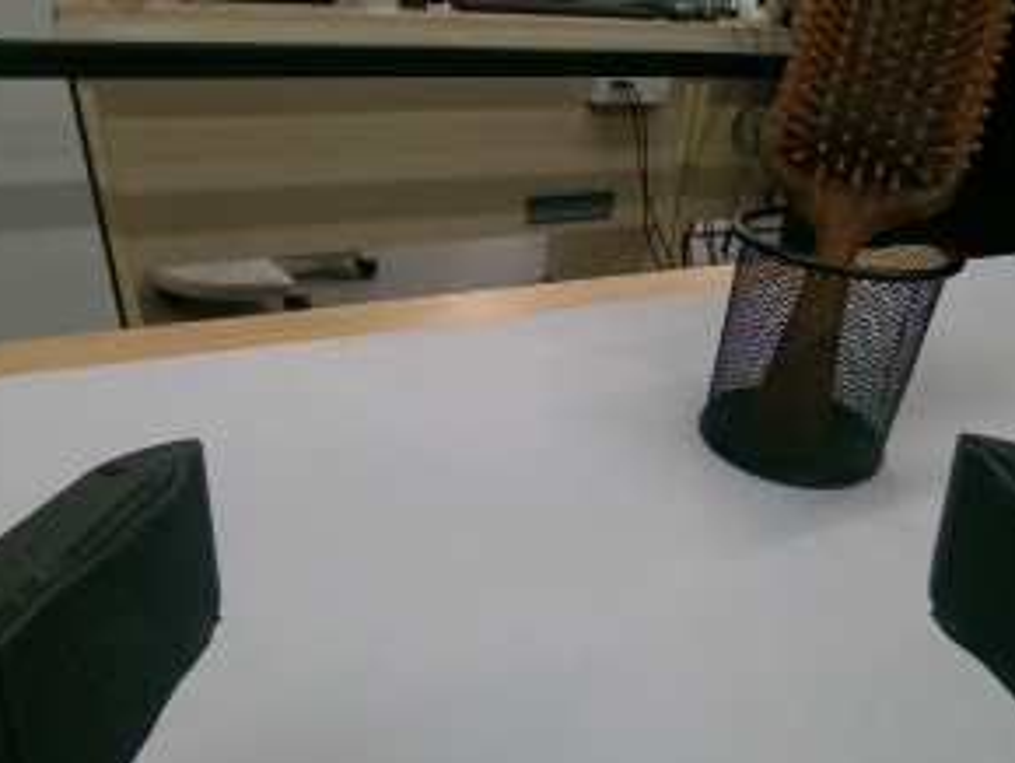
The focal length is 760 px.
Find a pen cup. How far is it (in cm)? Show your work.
Pixel: (799, 439)
Edges: (723, 334), (912, 368)
Span in the image = sqrt((912 - 723)^2 + (368 - 334)^2) = 192 px
True span ≈ 7.5 cm
Depth = focal length * true span / span in the image = 760 * 7.5 / 192 = 29.7 cm
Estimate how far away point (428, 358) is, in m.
0.416
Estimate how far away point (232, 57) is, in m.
0.975
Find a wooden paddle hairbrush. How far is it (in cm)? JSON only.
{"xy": [887, 78], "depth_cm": 31.2}
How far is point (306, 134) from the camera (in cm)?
136.2
